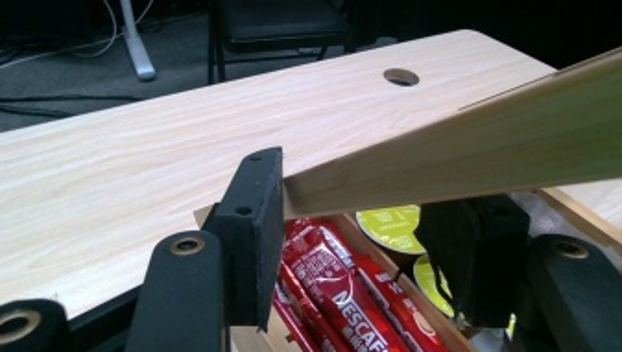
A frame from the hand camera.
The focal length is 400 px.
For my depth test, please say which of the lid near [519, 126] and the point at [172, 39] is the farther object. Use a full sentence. Measured from the camera, the farther of the lid near [519, 126] and the point at [172, 39] is the point at [172, 39].
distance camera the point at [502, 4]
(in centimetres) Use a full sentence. The distance between the camera and the point at [502, 4] comes out to 125.7 centimetres.
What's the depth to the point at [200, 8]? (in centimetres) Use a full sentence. The range from the camera to the point at [200, 8] is 230.1 centimetres.
